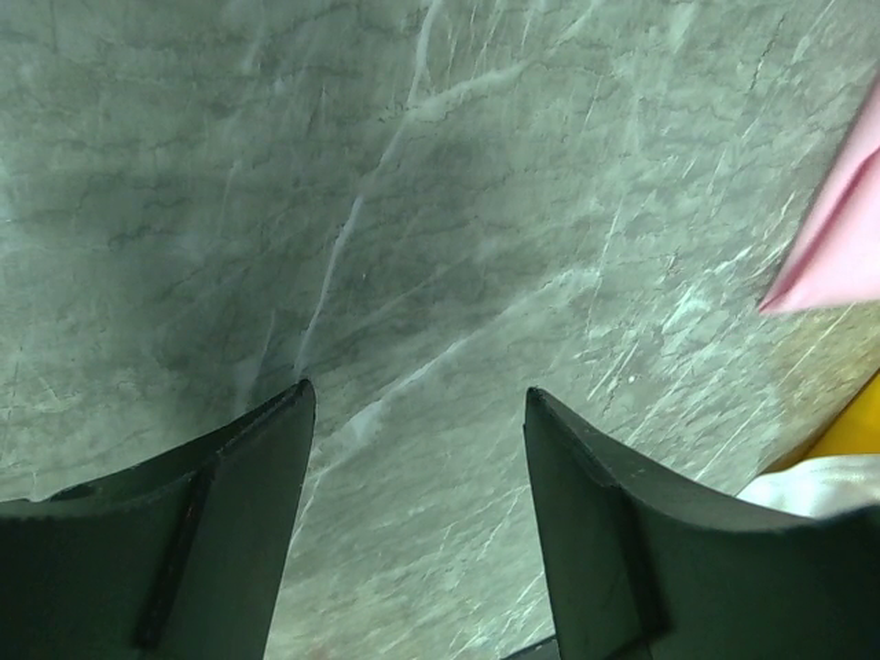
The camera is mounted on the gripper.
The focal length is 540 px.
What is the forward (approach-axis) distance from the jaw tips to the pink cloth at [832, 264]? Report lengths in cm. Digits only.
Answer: 10.0
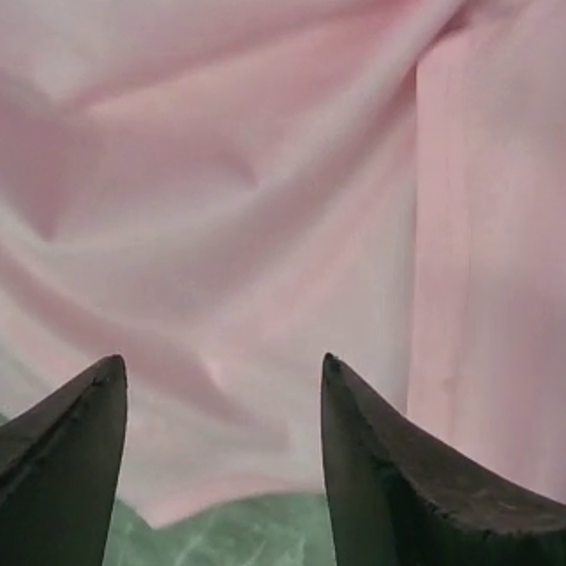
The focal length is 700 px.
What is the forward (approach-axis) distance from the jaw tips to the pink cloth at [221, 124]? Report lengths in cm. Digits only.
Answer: 16.0
